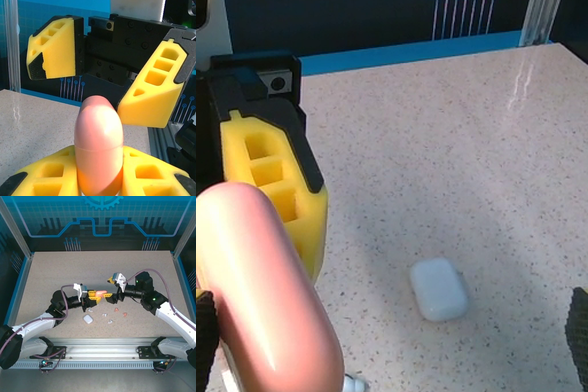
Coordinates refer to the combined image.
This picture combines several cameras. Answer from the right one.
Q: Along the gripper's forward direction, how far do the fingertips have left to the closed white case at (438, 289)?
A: Roughly 23.7 cm
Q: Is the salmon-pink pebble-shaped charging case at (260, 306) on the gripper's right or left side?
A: Left
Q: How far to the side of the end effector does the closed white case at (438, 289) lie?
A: 4.5 cm right
